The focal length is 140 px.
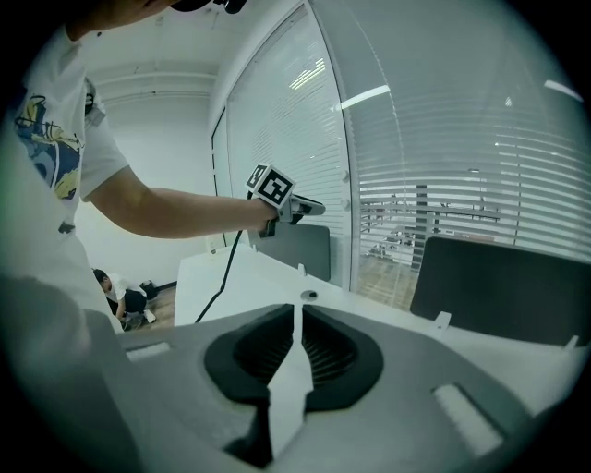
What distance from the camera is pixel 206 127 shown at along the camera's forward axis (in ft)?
6.058

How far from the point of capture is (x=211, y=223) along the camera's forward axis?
0.793ft

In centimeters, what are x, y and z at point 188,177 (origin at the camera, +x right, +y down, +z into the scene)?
(-174.1, -93.3, 184.1)

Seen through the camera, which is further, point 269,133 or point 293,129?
point 269,133

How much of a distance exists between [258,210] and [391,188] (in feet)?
1.147

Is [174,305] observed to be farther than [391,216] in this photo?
Yes

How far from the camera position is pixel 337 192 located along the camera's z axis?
1.495 feet

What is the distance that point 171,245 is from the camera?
5.880ft

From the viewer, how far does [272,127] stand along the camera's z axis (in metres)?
0.628

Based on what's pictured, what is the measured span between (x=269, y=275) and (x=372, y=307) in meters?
0.470

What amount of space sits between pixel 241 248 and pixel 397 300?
109.1 centimetres

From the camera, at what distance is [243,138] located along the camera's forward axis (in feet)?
3.006

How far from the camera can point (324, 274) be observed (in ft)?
1.795

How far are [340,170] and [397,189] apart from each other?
187mm

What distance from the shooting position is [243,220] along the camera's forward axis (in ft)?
0.879

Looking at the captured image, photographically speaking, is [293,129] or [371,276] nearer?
[371,276]

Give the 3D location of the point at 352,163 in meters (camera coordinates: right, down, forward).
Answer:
(0.177, -0.224, 0.393)

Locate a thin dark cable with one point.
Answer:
[223, 286]
